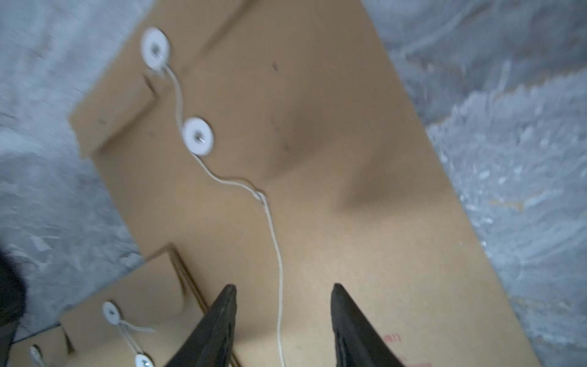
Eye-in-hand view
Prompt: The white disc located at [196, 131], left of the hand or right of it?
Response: Left.

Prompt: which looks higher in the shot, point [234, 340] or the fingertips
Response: The fingertips.

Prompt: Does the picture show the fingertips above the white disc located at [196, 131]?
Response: No.

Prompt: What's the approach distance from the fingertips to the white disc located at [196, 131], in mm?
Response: Approx. 85 millimetres.

